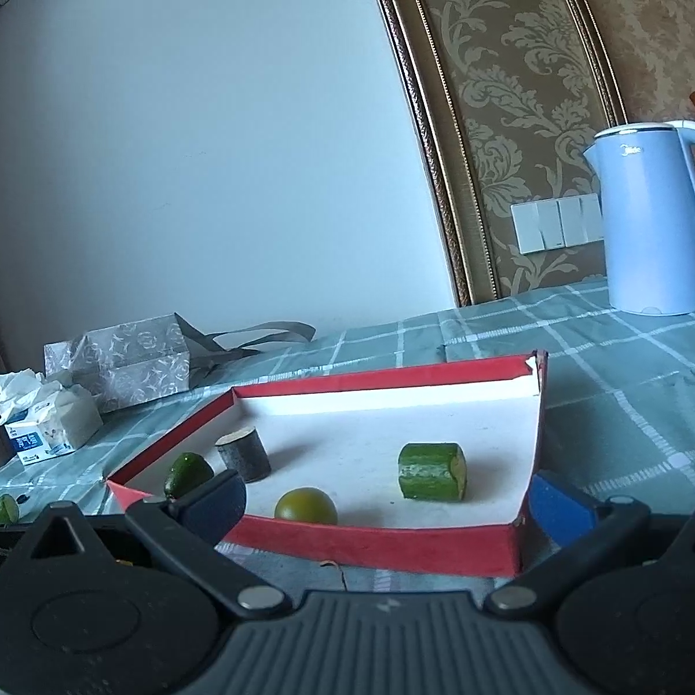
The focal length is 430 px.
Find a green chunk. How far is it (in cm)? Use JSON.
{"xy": [432, 471], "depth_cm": 22.9}
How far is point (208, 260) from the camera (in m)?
0.808
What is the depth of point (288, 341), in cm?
73.8
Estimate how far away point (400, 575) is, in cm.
19.7
